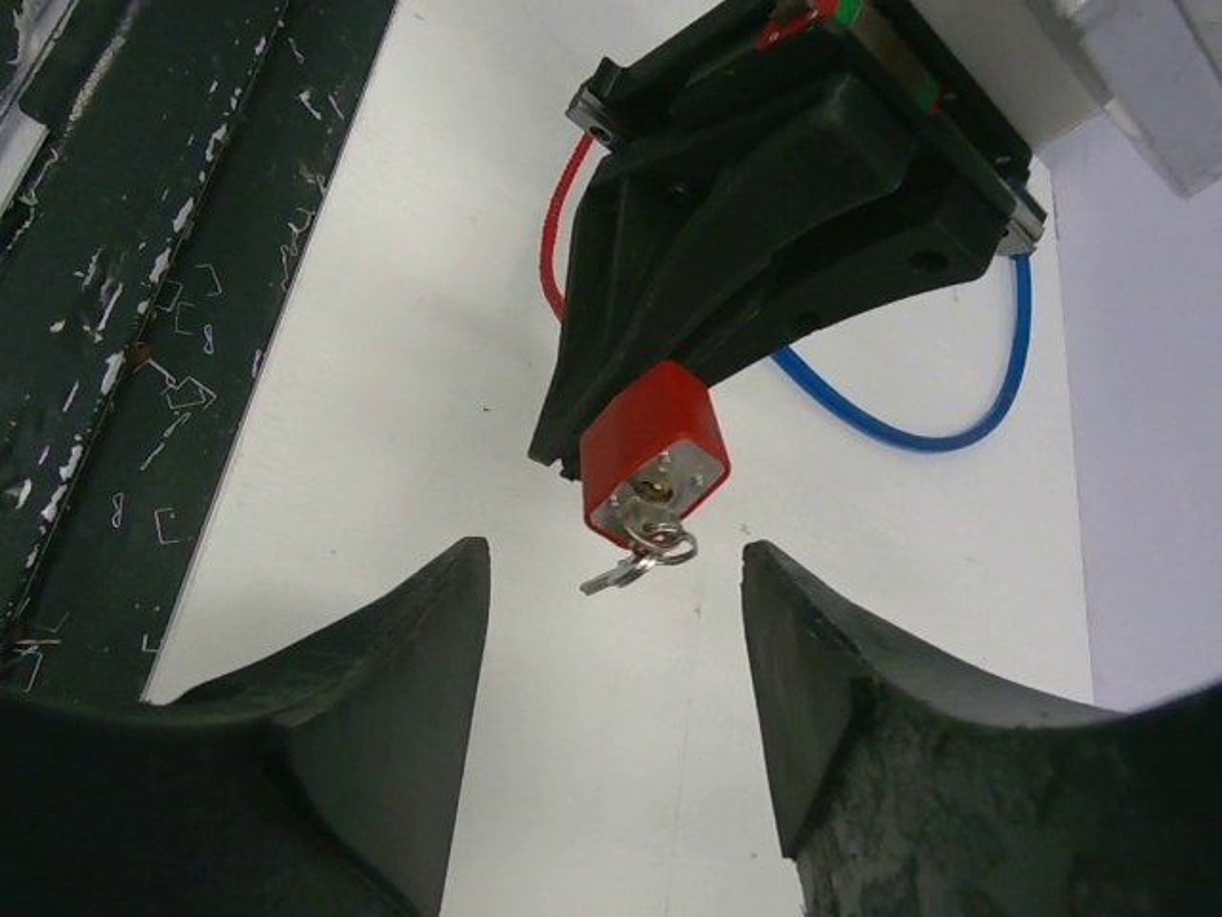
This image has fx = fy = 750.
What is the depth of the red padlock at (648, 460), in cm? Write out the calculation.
Real size: about 3.9 cm
Edge pixels: (587, 522), (709, 400)
Size in the image = sqrt((709 - 587)^2 + (522 - 400)^2) = 173 px
Distance from the camera = focal length * real size / size in the image = 750 * 3.9 / 173 = 16.9 cm
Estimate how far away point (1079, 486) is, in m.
0.716
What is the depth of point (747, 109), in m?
0.149
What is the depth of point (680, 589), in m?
0.395
